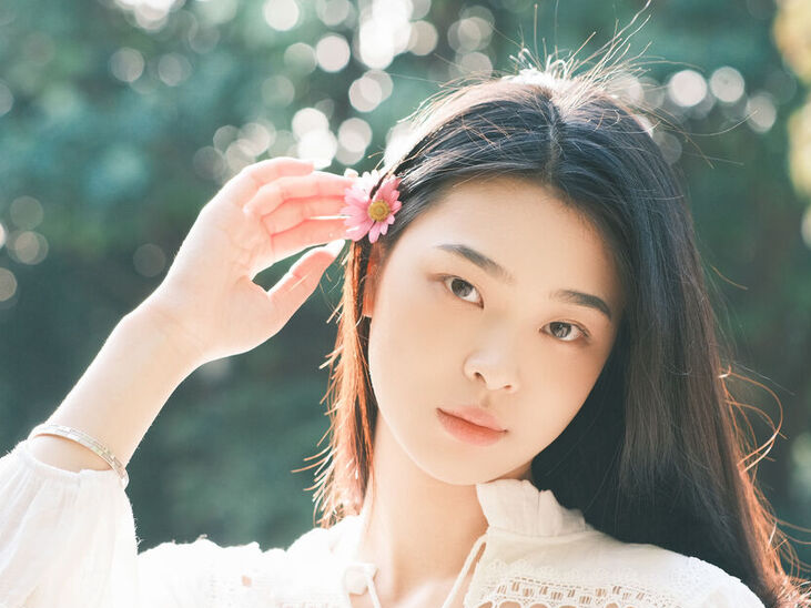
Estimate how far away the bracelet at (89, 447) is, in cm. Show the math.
Edges: (32, 429), (129, 478)
Actual span: about 5.8 cm
Span in pixels = sqrt((129 - 32)^2 + (478 - 429)^2) = 109 px
Focal length: about 2720 px
Distance from the camera = focal length * actual span / span in pixels = 2720 * 5.8 / 109 = 144.7 cm
